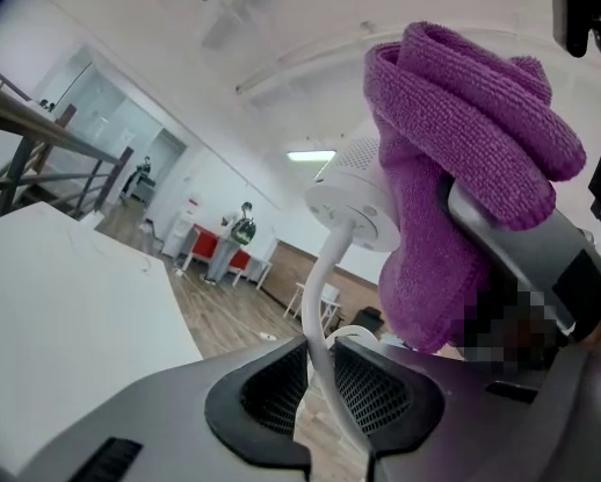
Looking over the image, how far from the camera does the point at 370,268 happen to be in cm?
327.4

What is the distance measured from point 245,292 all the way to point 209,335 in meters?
1.981

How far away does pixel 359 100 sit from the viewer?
2.191m

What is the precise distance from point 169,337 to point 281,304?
3933 mm

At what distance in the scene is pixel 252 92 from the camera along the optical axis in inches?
118.42

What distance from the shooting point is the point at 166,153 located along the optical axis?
4.612 metres

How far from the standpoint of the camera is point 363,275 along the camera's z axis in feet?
10.810

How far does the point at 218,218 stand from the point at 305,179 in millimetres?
2643

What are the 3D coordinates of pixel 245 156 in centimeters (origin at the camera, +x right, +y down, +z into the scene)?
(-131.8, -199.6, 390.3)

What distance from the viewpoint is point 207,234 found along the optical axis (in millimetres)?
3101

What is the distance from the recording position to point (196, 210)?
3.409 metres

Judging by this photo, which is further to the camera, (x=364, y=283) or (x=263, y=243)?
(x=263, y=243)

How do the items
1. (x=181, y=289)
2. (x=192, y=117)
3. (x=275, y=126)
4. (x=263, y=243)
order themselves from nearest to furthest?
1. (x=181, y=289)
2. (x=192, y=117)
3. (x=275, y=126)
4. (x=263, y=243)

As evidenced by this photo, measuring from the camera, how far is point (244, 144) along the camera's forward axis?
379.9 centimetres

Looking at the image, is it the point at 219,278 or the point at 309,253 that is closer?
the point at 219,278

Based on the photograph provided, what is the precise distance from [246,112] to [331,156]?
2.449 metres

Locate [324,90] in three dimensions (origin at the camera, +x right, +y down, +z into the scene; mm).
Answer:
(324, -2445, 2340)

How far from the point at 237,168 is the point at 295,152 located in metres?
1.443

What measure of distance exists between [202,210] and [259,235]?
157.9 cm

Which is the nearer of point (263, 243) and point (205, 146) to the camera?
point (205, 146)

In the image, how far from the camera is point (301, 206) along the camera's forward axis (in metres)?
4.887

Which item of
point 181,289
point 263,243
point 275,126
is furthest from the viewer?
point 263,243

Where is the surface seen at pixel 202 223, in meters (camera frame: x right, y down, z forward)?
(-2.135, -0.390, 3.617)
